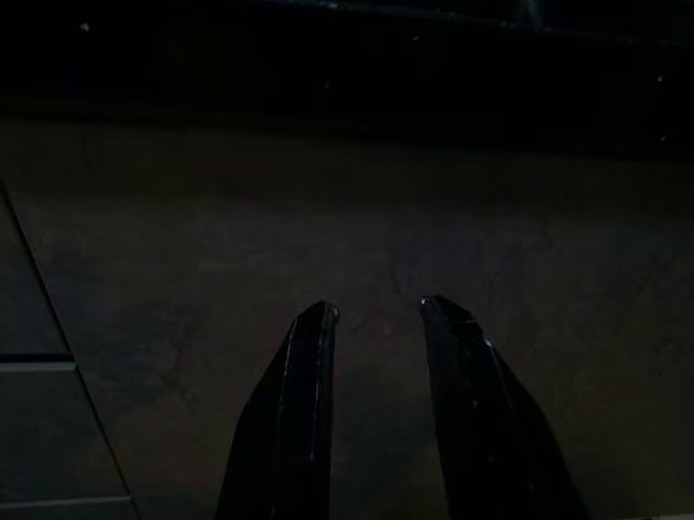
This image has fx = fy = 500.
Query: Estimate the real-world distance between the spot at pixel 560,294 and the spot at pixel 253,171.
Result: approximately 24 centimetres
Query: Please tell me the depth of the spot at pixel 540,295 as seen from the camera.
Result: approximately 34 centimetres
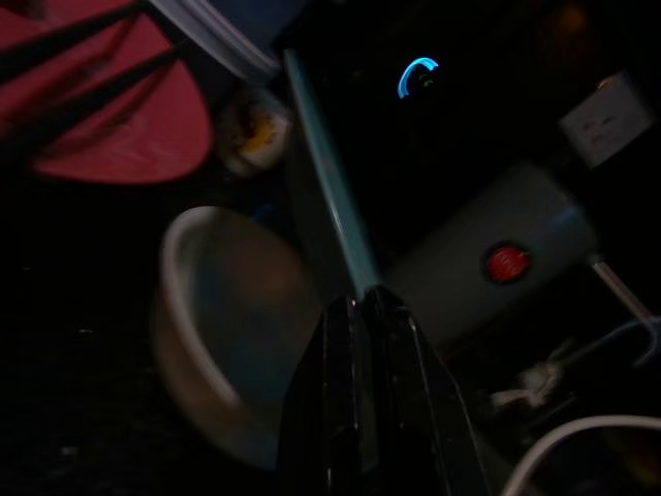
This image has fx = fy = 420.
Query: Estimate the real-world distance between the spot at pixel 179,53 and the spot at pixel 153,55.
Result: approximately 3 centimetres
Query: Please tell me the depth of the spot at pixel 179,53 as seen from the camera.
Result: approximately 28 centimetres
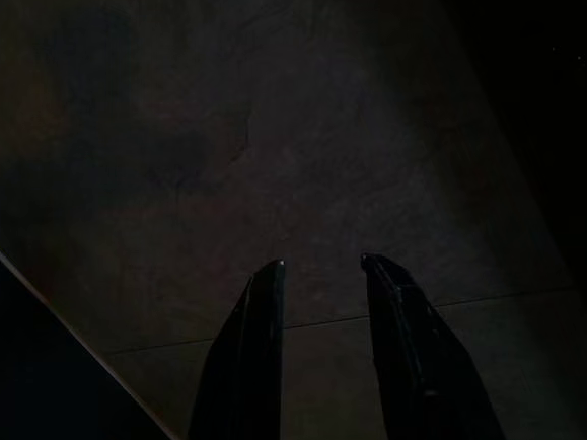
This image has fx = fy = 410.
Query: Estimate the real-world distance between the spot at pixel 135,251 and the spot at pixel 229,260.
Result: approximately 10 centimetres
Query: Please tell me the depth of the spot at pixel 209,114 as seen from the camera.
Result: approximately 28 centimetres
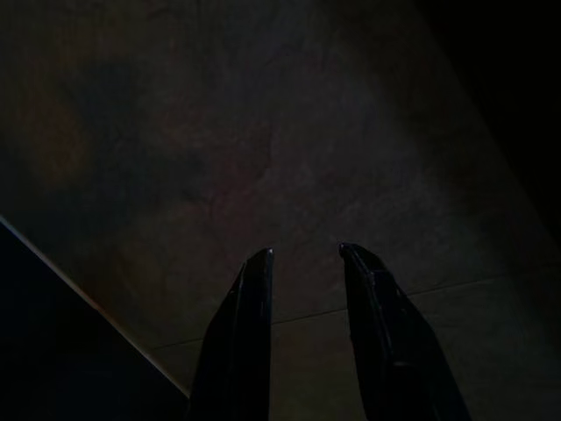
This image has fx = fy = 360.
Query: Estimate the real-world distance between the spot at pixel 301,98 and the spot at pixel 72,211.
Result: approximately 28 centimetres
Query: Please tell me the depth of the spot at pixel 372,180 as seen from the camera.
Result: approximately 25 centimetres
